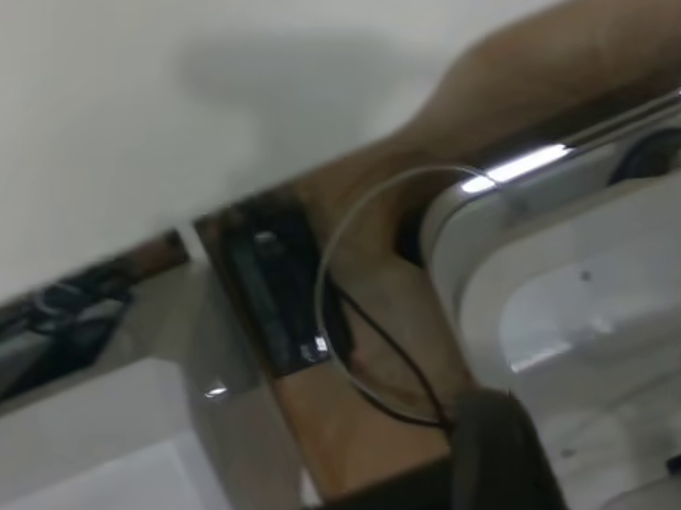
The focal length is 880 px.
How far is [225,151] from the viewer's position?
16.86 inches

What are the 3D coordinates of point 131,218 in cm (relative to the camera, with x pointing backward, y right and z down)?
(-43.4, -10.3, -1.8)

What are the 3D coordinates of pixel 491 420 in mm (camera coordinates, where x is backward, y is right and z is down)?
(-114, 19, 21)

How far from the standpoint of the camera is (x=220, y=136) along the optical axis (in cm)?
42.7

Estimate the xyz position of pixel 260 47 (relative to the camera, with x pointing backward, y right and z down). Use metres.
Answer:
(-0.417, -0.038, -0.098)

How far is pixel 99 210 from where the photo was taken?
0.433 m

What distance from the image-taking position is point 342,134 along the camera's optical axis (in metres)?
0.429

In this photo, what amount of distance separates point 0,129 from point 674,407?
365mm

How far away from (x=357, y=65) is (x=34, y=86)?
15.3 cm

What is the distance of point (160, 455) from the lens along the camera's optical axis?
1.468 feet

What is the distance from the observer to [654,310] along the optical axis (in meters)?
0.458

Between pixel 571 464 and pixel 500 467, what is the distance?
0.399 meters

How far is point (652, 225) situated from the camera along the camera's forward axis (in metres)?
0.447

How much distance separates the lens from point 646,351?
0.463 metres

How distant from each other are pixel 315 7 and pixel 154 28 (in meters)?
0.076

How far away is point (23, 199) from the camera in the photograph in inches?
16.91

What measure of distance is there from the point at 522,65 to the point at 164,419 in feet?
1.059

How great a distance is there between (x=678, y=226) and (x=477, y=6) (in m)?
0.148
